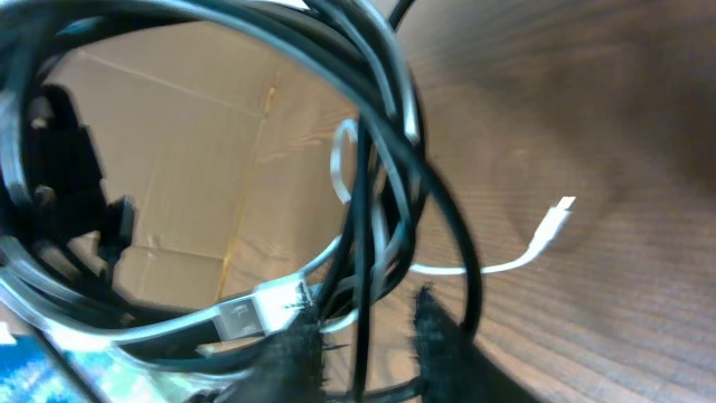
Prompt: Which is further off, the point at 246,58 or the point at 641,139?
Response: the point at 246,58

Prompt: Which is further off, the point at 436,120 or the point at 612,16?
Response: the point at 436,120

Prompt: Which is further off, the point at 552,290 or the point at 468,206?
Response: the point at 468,206

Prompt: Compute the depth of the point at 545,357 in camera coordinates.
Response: approximately 7.3 in

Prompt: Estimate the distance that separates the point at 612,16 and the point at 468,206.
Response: approximately 5.4 in

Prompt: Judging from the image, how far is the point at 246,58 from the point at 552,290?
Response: approximately 36.0 in

